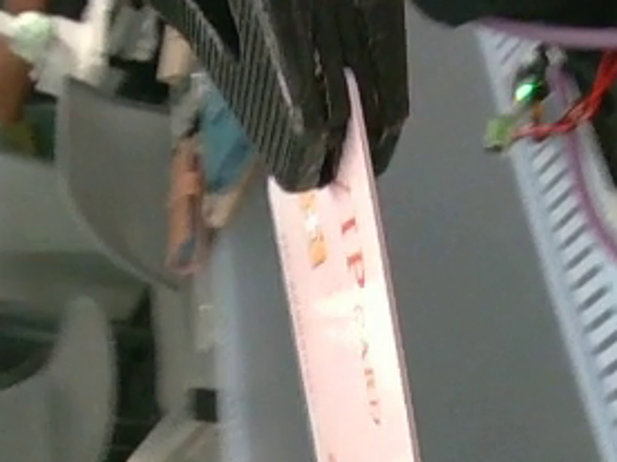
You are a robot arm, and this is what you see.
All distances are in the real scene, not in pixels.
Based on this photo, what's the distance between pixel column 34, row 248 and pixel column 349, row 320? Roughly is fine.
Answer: 131 inches.
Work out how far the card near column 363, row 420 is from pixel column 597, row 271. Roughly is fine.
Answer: 12 inches.
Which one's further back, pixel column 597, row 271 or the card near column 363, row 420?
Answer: Pixel column 597, row 271.
